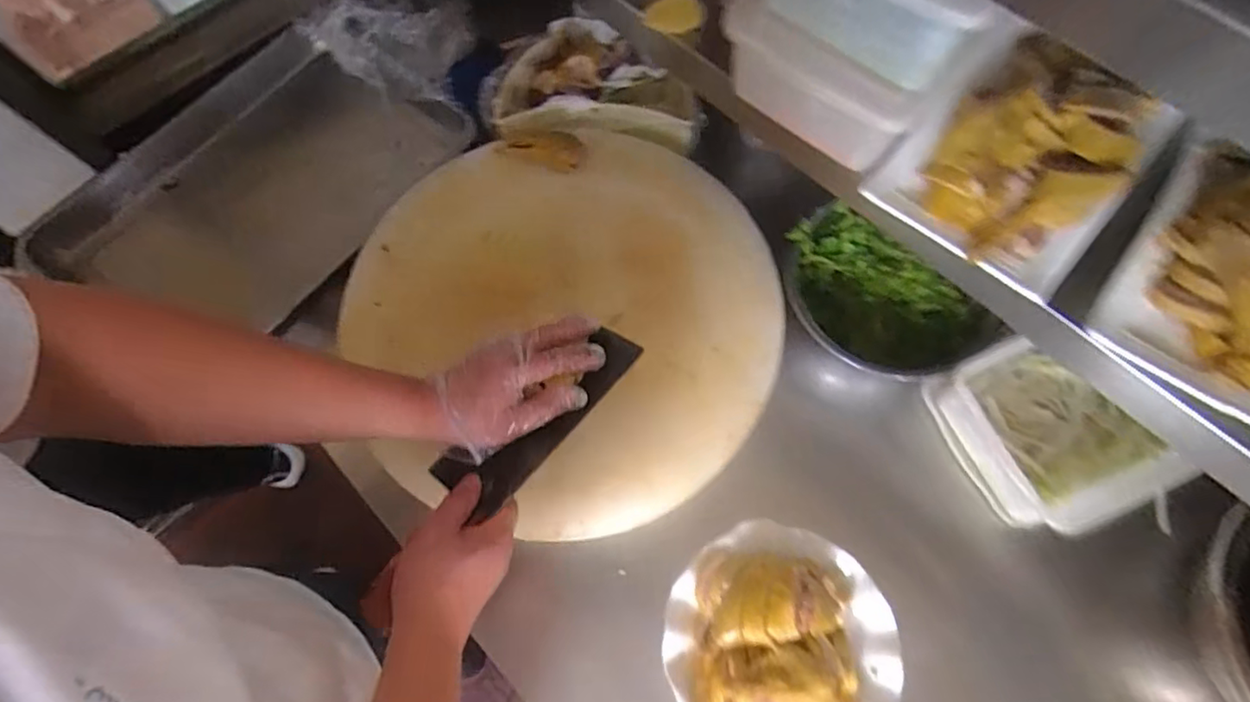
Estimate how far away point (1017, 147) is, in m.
0.427
